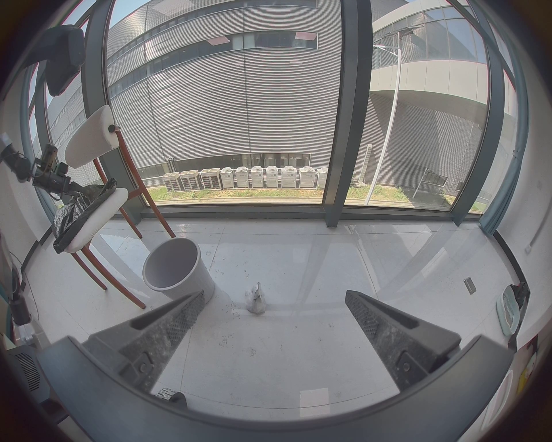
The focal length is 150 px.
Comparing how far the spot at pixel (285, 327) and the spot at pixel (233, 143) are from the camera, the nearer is the spot at pixel (285, 327).
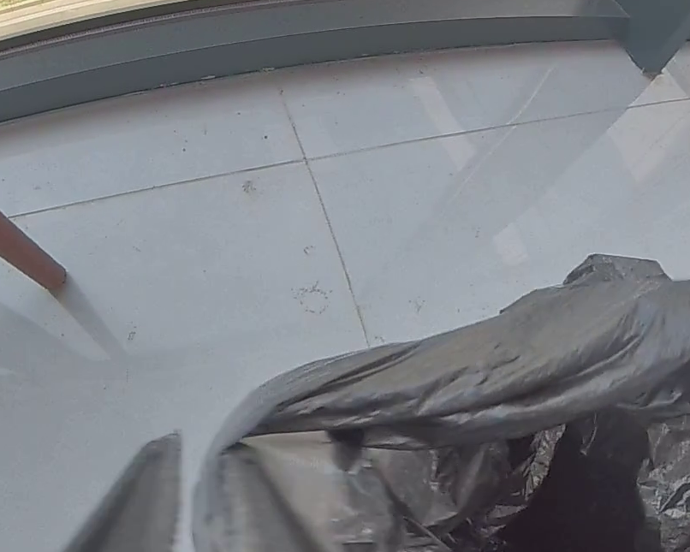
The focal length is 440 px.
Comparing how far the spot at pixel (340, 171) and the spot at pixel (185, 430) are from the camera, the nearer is the spot at pixel (185, 430).
